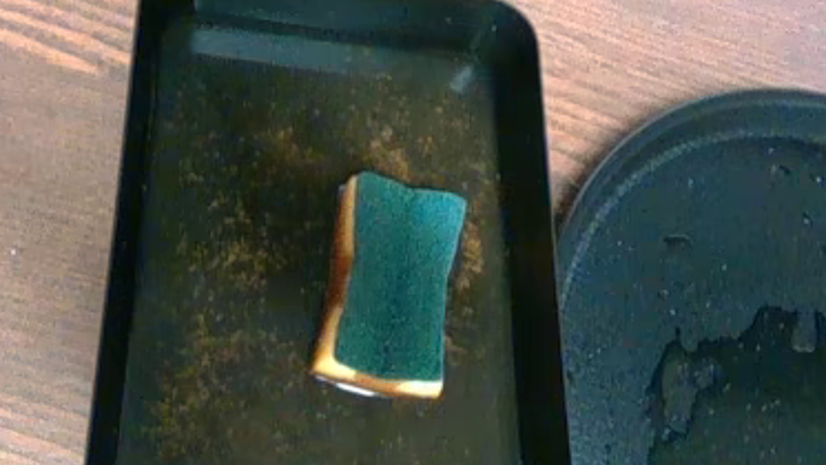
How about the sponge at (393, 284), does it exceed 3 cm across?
Yep
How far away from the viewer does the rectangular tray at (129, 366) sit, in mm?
Around 295 mm
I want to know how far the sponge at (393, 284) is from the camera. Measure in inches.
Around 11.9 in
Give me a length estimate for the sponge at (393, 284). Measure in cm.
Around 9.2 cm
